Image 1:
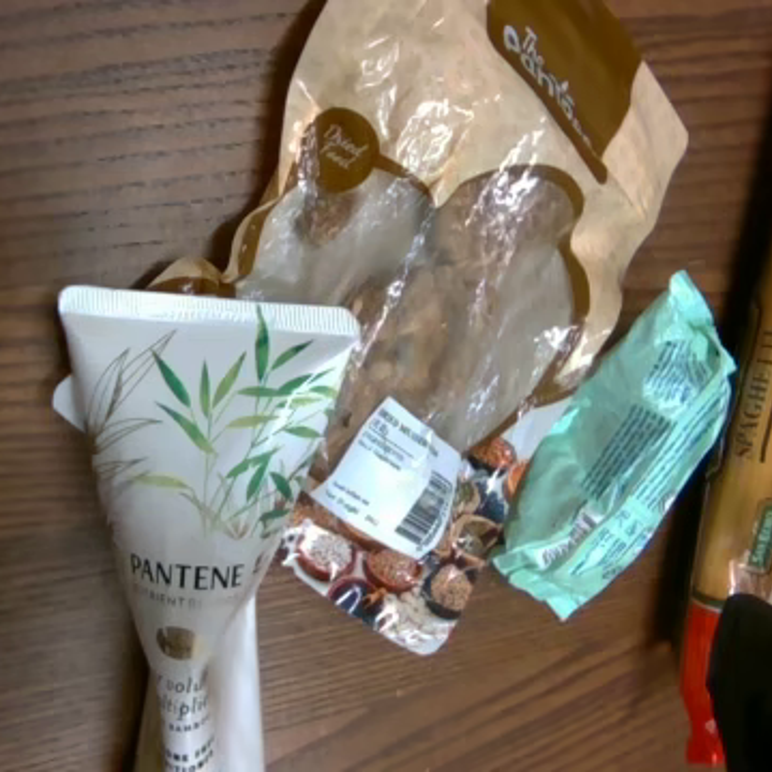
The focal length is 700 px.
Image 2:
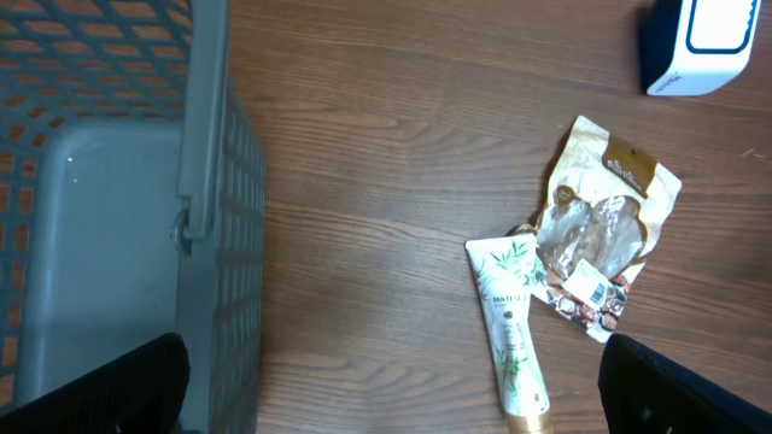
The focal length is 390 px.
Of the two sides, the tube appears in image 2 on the right.
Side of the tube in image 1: left.
